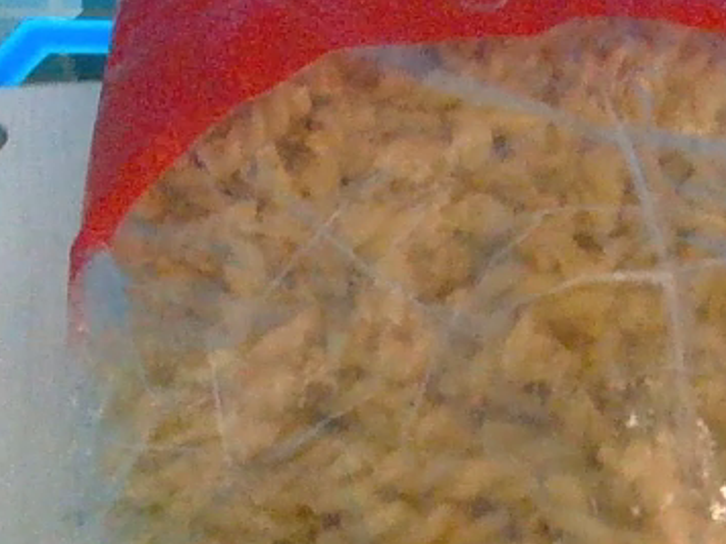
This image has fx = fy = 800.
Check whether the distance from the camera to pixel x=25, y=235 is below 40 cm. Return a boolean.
true
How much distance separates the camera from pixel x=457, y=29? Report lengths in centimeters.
13.3 cm
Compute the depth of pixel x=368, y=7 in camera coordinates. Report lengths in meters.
0.134 m
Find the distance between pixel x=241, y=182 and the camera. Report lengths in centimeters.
11.8 cm
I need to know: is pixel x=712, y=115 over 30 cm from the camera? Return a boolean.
false
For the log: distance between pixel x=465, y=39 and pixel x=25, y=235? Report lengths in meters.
0.091 m
